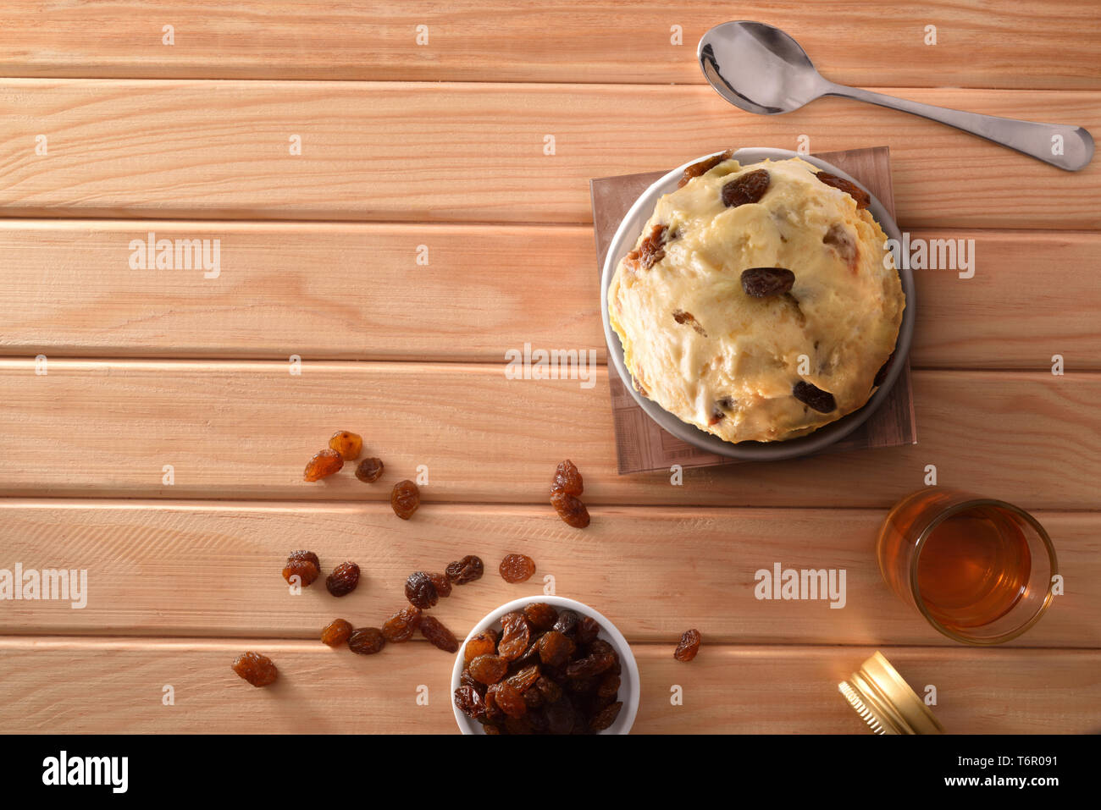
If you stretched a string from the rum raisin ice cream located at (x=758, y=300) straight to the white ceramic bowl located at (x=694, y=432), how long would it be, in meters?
Somewhere around 0.055 m.

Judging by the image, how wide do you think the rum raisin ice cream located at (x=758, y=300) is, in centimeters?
That'd be about 8.9 cm.

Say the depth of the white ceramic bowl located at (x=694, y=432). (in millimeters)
About 352 mm.

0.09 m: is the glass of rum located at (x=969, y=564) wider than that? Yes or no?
No

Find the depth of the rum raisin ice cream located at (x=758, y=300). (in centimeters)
About 31.7 cm from the camera.

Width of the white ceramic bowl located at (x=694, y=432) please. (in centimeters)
Something like 10.6 cm.

